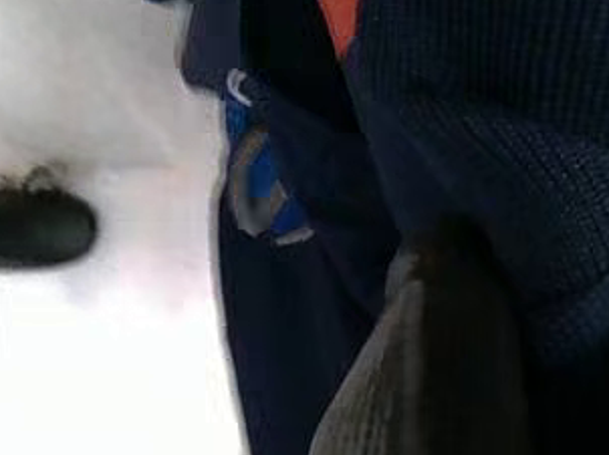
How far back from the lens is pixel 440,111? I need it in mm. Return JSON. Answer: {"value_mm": 78}
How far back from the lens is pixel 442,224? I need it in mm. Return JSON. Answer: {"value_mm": 77}
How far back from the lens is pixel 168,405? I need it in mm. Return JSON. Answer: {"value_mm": 752}
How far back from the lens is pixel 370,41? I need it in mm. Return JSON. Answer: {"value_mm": 86}
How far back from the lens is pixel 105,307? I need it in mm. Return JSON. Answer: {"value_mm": 735}
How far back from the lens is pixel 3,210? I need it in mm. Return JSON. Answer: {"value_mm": 676}
